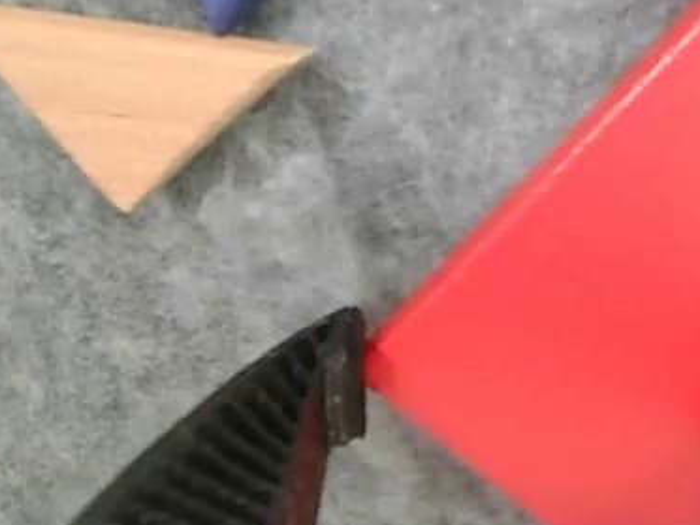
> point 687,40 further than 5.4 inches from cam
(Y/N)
N
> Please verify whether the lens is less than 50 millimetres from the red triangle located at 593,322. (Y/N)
N
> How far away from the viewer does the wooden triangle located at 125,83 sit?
It's roughly 12.6 centimetres from the lens.
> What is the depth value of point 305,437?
11.0 centimetres, roughly.
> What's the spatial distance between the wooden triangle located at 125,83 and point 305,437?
It's about 5.7 centimetres.
